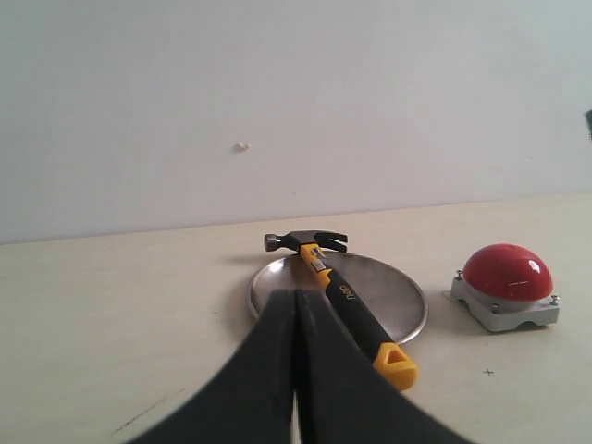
From the lens, the hammer at (347, 301) is about 0.419 m away.
The scene depth at the spot at pixel (314, 312) is 0.101 m.
From the camera's viewpoint, the closer of the spot at pixel (509, 394) and the spot at pixel (224, 226) is the spot at pixel (509, 394).
The z-distance from the camera to the spot at pixel (363, 413) is 0.066 m.
The estimated distance from the hammer at (347, 301) to the spot at pixel (336, 175) is 0.345 m.
The Euclidean distance from the spot at pixel (224, 226) to the spot at pixel (314, 312) measures 0.620 m.
